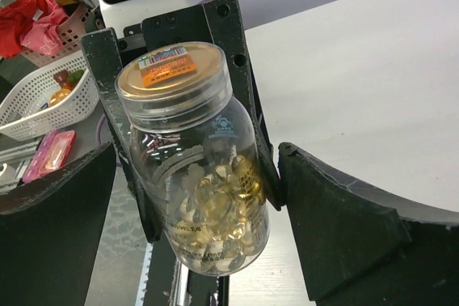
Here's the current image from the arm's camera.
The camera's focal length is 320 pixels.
1. Work out how far the gripper fingertips are from the lid.
Options: 21 cm | 11 cm | 39 cm | 6 cm
6 cm
